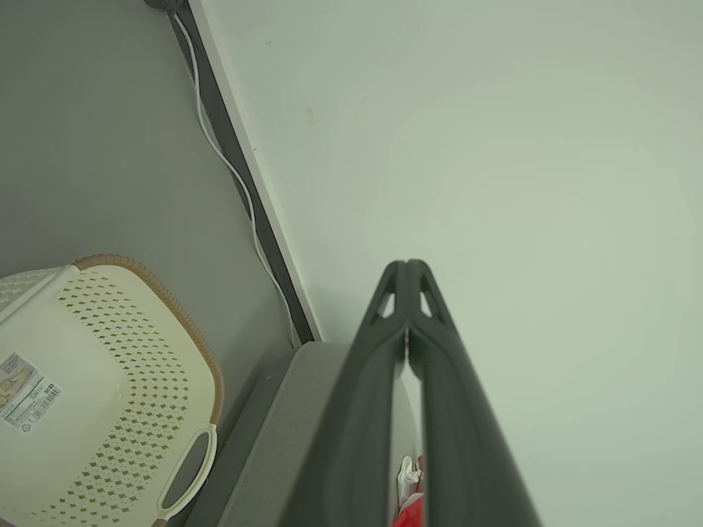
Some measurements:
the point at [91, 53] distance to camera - 42.9 cm.
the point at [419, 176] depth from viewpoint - 58.0 cm.
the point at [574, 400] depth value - 82.9 cm.
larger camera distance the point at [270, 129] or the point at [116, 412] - The point at [270, 129].
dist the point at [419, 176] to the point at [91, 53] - 45.1 cm.
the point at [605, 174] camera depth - 48.6 cm.
